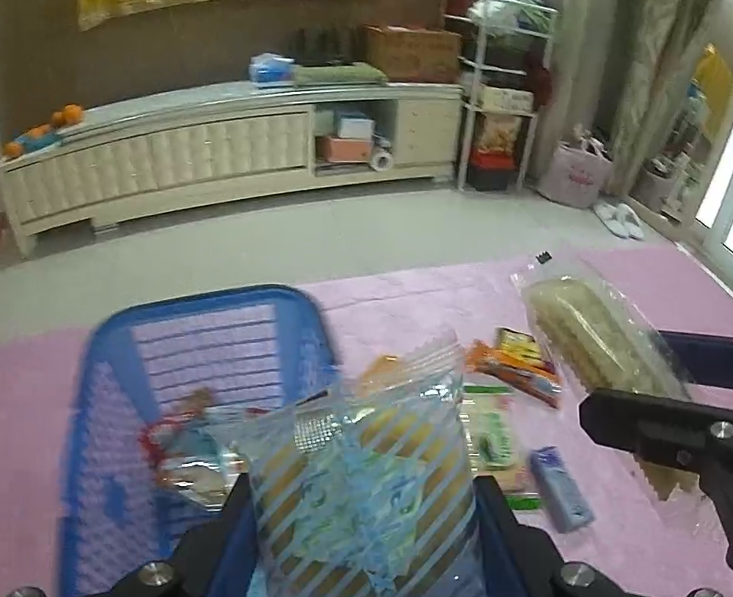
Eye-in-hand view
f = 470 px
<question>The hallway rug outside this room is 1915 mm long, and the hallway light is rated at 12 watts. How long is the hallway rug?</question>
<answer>1915 mm</answer>
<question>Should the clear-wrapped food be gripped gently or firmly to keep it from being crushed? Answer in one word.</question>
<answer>Gently</answer>
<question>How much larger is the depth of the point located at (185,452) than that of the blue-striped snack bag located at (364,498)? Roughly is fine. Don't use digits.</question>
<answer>Two hundred nineteen millimetres.</answer>
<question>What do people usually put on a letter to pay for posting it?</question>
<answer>A postage stamp</answer>
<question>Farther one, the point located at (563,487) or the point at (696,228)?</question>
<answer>The point at (696,228).</answer>
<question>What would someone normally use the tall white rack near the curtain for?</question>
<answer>It is normally used for storing things on its shelves.</answer>
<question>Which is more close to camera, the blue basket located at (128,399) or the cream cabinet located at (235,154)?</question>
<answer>The blue basket.</answer>
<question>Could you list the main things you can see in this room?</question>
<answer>There is a long low cabinet, a cardboard box, a white rack, a bag, white slippers, a plastic basket, several packaged items and a pink floor covering.</answer>
